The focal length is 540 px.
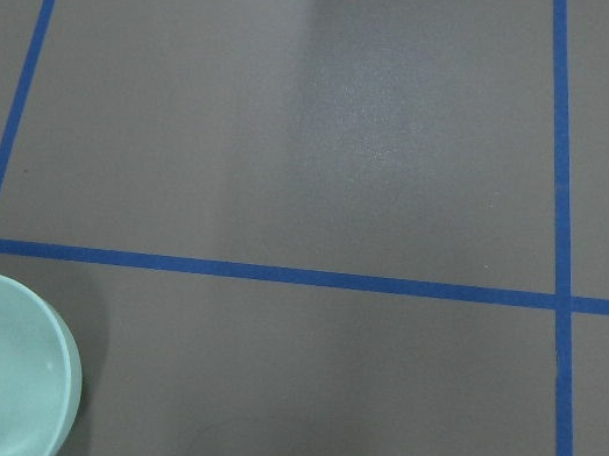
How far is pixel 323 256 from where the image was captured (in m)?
0.365

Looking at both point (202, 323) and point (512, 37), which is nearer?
point (202, 323)

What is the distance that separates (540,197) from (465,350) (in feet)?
0.385

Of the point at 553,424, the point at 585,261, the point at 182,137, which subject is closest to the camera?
the point at 553,424

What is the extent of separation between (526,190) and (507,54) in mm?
105

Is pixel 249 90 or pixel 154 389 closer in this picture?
pixel 154 389

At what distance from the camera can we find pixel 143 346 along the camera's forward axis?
357mm

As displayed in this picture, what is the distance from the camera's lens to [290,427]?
34.0 centimetres

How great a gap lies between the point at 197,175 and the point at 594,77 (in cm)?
29.4

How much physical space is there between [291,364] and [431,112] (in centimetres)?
20.2

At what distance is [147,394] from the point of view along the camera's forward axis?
34.9 centimetres

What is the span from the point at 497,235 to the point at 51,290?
30.5 cm

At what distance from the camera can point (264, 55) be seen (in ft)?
1.321

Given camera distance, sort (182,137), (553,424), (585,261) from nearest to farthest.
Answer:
(553,424), (585,261), (182,137)

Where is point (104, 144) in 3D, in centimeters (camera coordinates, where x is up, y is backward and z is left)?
(6.1, -39.2, 14.7)

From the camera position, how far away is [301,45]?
403mm

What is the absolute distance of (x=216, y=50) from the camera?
1.331 ft

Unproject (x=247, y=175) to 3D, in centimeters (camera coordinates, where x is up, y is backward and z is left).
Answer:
(3.8, -38.1, 4.1)

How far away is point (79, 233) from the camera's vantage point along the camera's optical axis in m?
0.377

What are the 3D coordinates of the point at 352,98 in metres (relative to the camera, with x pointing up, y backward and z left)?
(0.095, -0.390, -0.035)

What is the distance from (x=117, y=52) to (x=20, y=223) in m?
0.147

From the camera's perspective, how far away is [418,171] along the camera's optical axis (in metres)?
0.375

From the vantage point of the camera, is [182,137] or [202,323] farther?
[182,137]
